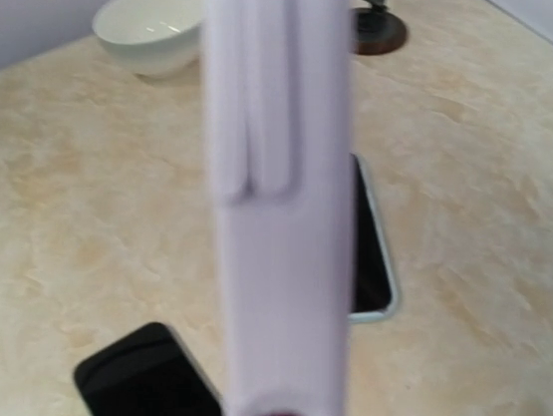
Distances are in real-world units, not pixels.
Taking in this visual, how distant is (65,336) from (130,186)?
0.14m

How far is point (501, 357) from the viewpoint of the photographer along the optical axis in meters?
0.31

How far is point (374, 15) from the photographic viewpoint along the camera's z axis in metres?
0.55

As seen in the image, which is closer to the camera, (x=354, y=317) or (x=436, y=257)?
(x=354, y=317)

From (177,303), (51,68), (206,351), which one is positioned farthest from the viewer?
(51,68)

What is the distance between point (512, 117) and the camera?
0.45 metres

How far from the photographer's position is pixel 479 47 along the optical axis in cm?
52.5

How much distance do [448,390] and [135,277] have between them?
0.23 metres

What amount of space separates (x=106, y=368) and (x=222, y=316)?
83mm

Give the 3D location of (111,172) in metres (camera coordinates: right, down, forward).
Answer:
(-0.143, -0.031, 0.428)

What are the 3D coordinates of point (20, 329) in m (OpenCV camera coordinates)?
(-0.182, 0.086, 0.333)

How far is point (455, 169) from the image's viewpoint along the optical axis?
41.2 centimetres

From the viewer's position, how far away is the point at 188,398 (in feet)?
0.96

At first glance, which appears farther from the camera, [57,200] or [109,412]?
[57,200]

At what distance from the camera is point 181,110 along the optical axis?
0.48 meters

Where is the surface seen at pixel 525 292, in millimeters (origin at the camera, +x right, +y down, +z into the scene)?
(176, 60, 334)

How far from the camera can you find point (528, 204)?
38.5cm

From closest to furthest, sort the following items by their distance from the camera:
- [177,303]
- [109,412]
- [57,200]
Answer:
[109,412] → [177,303] → [57,200]

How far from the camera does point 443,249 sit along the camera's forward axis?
361 mm

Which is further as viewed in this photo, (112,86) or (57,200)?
(112,86)

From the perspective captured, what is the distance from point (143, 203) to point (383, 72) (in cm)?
27.0

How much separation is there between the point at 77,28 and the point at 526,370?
61.0 cm

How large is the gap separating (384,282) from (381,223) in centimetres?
6.0
